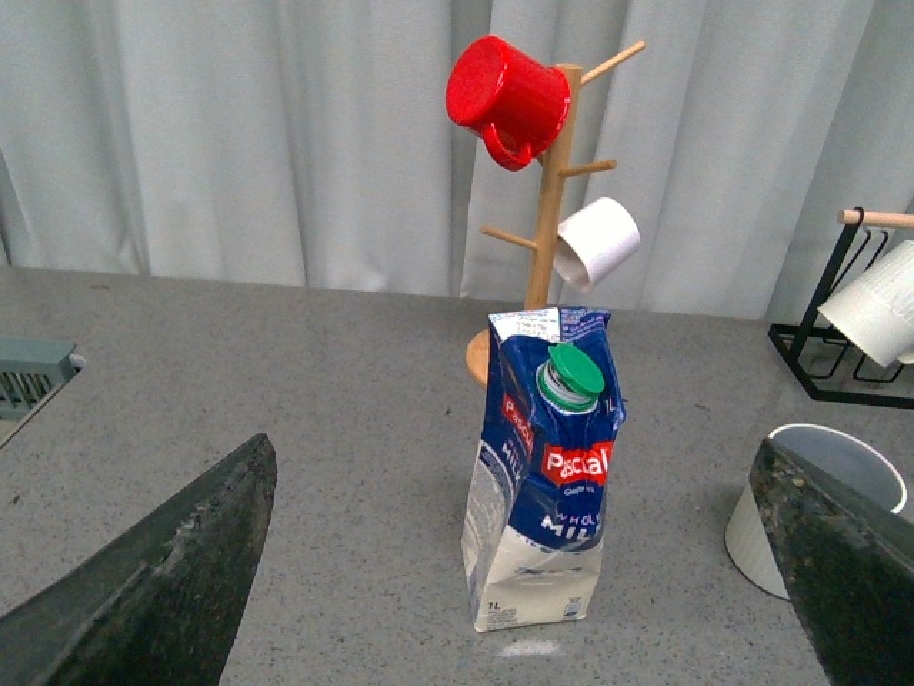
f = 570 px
[request] How far above or below the gripper's pointing line does the red mug sit in the in-hand camera?
1. up by 2.3 cm
2. down by 2.3 cm
[reply] 1.
[request] Which way should the end effector shift to line up with the wooden mug tree, left or right?
1. right
2. left
[reply] 1.
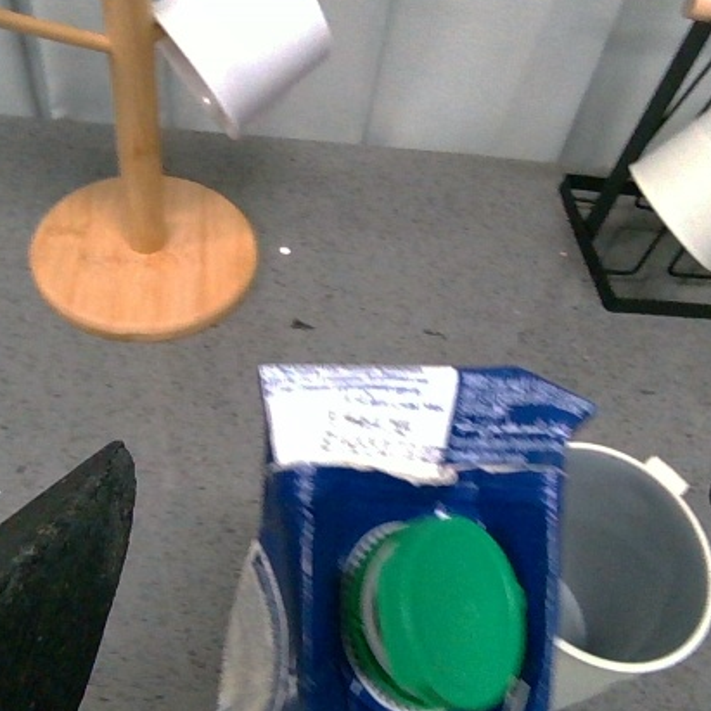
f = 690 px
[request] How far above or below the gripper's pointing line does the green cap sit in the in-hand camera?
1. up by 2.5 cm
2. down by 2.5 cm
[reply] 2.
[request] Which way should the end effector shift to line up with the small white cup @ (244, 26), left or right?
1. left
2. right
[reply] 1.
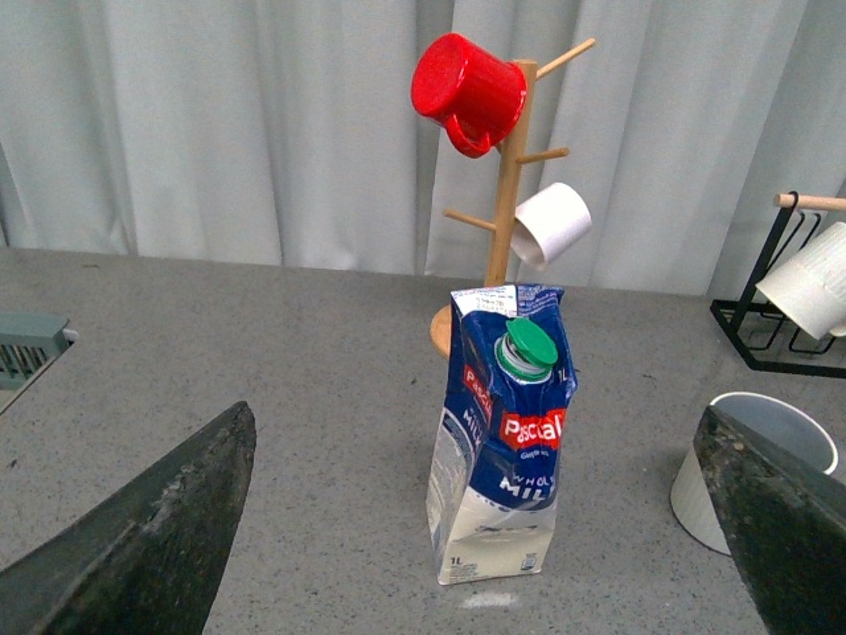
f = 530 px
[request] How far above or below the gripper's pointing line does the red mug sit in the in-hand camera?
1. up by 2.1 cm
2. down by 2.1 cm
[reply] 1.
[request] Which way should the end effector shift to line up with the wooden mug tree, left or right?
1. right
2. left
[reply] 1.
